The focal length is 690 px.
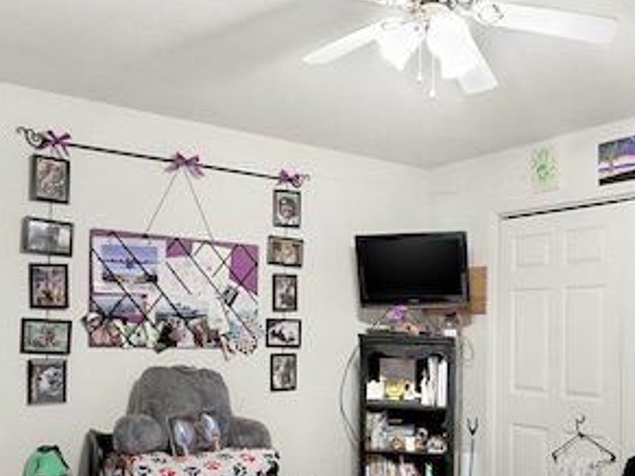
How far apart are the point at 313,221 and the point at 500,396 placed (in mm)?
1620

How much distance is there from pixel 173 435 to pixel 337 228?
1661mm

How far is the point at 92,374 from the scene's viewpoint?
3778 mm

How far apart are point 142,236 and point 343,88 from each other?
1368 mm

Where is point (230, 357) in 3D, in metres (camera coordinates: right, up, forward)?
(-0.48, -0.69, 4.11)

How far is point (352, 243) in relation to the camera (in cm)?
462

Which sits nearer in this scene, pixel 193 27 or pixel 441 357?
pixel 193 27

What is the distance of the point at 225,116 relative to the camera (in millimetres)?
4045

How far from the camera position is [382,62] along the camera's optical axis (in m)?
3.10

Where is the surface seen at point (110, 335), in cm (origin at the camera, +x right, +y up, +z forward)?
(-104, -52, 384)

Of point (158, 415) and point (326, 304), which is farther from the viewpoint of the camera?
point (326, 304)

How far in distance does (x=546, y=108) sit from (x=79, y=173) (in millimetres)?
2381

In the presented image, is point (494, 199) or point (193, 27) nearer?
point (193, 27)

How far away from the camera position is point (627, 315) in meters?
3.45

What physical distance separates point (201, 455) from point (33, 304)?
1.09 meters

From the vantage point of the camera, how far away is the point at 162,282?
399cm

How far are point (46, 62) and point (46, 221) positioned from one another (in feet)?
2.54

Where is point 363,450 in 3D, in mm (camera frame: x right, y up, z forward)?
(283, -1326, 4225)

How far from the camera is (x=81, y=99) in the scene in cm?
391

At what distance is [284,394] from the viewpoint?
4.25m

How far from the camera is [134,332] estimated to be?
12.8 feet

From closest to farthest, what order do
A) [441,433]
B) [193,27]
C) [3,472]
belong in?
[193,27], [3,472], [441,433]

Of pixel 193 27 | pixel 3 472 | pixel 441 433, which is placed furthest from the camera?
pixel 441 433
